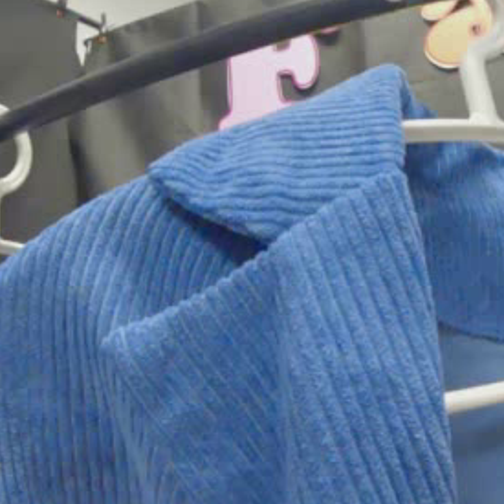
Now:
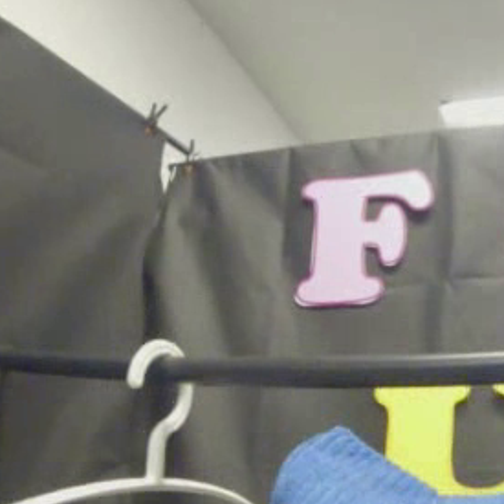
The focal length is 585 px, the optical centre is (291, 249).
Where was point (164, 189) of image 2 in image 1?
[81, 63]
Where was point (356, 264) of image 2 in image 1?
[272, 92]
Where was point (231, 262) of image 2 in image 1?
[151, 118]
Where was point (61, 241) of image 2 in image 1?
out of view
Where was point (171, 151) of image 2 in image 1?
[84, 28]
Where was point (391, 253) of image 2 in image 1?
[305, 77]
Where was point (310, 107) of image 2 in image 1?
out of view
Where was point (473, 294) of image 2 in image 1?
hidden
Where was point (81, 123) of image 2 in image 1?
out of view
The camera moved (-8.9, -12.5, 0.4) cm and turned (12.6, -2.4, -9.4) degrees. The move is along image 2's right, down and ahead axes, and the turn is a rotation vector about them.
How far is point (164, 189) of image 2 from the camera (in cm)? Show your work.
Same point in image 1: (81, 63)
Lens distortion: too large to triangulate
Estimated depth ≈ 149.9 cm
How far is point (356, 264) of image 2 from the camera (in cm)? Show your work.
Same point in image 1: (272, 92)
Lens distortion: too large to triangulate
Estimated depth ≈ 117.5 cm
